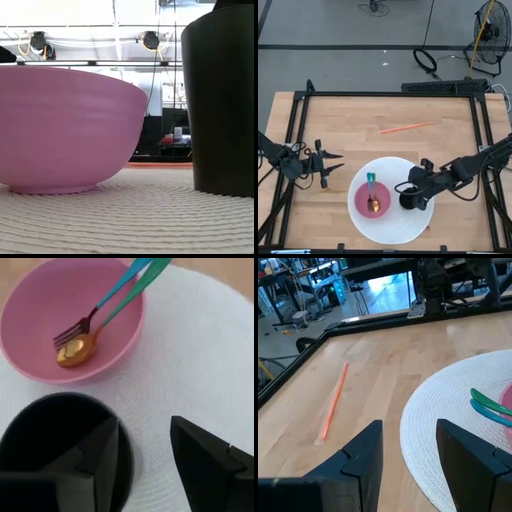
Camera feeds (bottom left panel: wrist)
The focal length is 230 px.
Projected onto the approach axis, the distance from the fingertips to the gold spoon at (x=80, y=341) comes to 7 inches.
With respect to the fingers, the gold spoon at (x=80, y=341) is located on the left.
